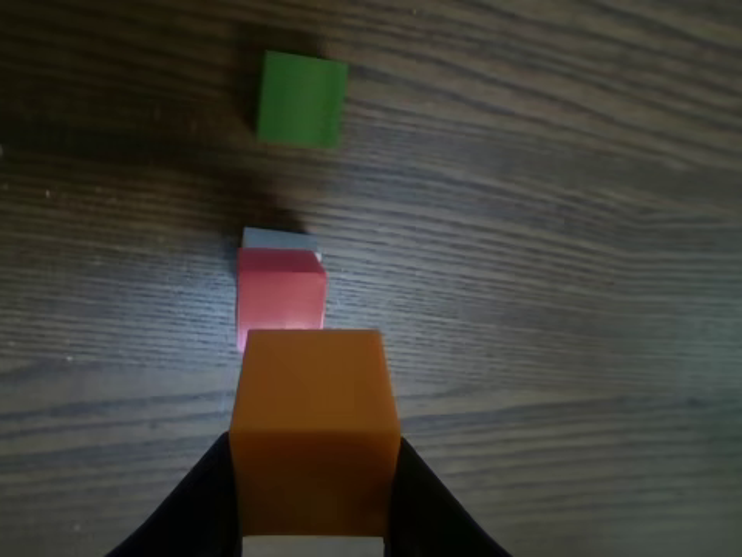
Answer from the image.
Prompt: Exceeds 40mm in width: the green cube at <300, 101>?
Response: No

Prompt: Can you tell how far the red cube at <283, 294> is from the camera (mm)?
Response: 147mm

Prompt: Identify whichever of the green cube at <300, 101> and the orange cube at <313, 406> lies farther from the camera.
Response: The green cube

